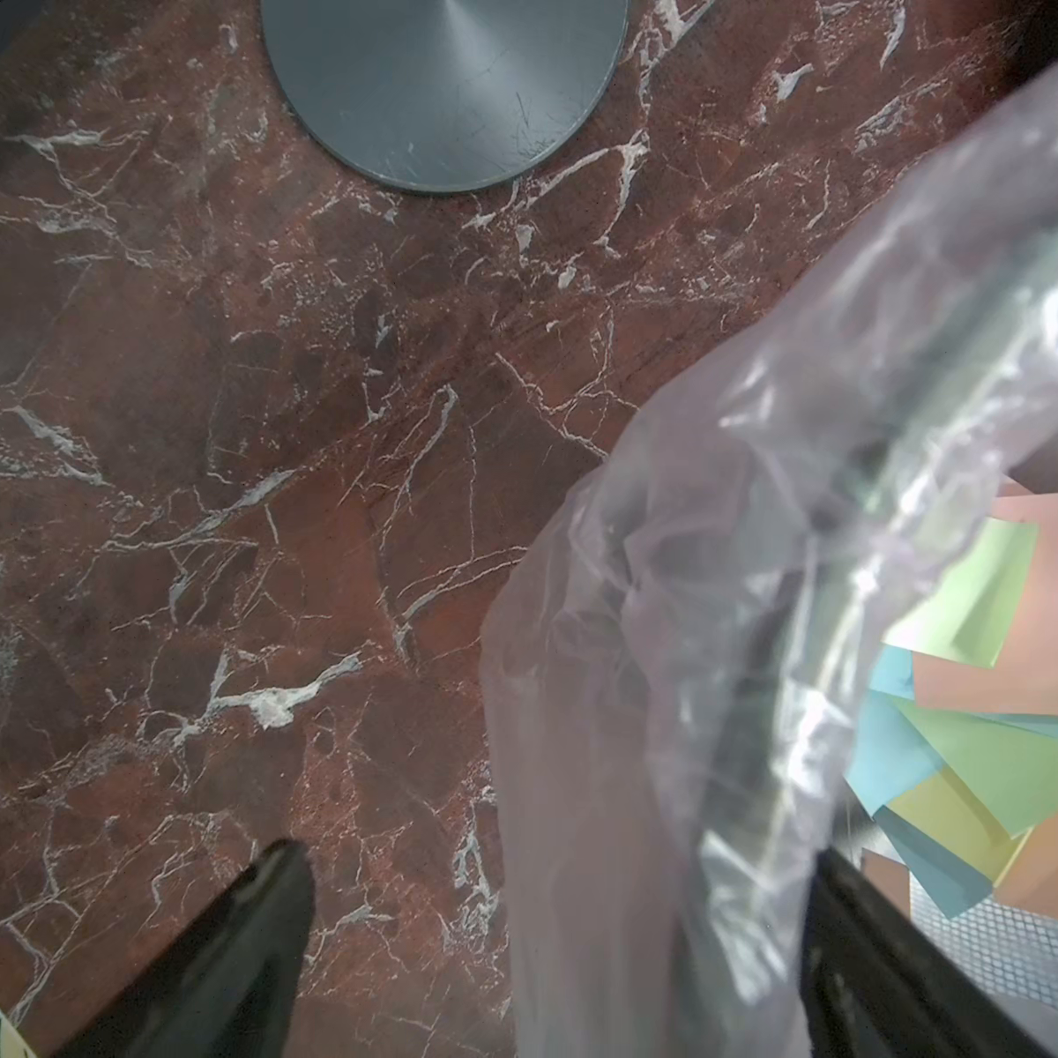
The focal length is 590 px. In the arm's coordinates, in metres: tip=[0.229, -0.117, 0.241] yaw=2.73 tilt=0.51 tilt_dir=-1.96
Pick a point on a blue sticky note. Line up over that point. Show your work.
Blue sticky note: at (897, 758)
Where the gripper would land: (551, 640)
Gap right in the image ≈ 0.135 m
Gap up in the image ≈ -0.029 m
Image right, in the arm's axes = (cos(yaw), sin(yaw)) = (cos(2.73), sin(2.73)) = (-0.916, 0.400)
Image up, in the arm's axes = (-sin(yaw), cos(yaw)) = (-0.400, -0.916)
Move = gap right × image right + gap up × image up = 0.135 × (-0.916, 0.400) + (-0.029) × (-0.400, -0.916) = (-0.112, 0.081) m
Goal = tip + move = (0.229, -0.117) + (-0.112, 0.081) = (0.117, -0.036) m
Length of the move = √((-0.112)² + 0.081²) = 0.138 m
Lined up to begin with (within 0.02 m)? 0.138 ≥ 0.02, so no
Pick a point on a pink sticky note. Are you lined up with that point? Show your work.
Pink sticky note: at (1038, 681)
Where the gripper would land: (551, 640)
Gap right in the image ≈ 0.166 m
Gap up in the image ≈ 0.005 m, after correcting for the viewing angle (in raw pixels, the point is below the landing spot)
Image right, in the arm's axes = (cos(yaw), sin(yaw)) = (cos(2.73), sin(2.73)) = (-0.916, 0.400)
Image up, in the arm's axes = (-sin(yaw), cos(yaw)) = (-0.400, -0.916)
Move = gap right × image right + gap up × image up = 0.166 × (-0.916, 0.400) + 0.005 × (-0.400, -0.916) = (-0.154, 0.062) m
Goal = tip + move = (0.229, -0.117) + (-0.154, 0.062) = (0.075, -0.055) m
Length of the move = √((-0.154)² + 0.062²) = 0.166 m
Lined up (within 0.02 m)? 0.166 ≥ 0.02, so no
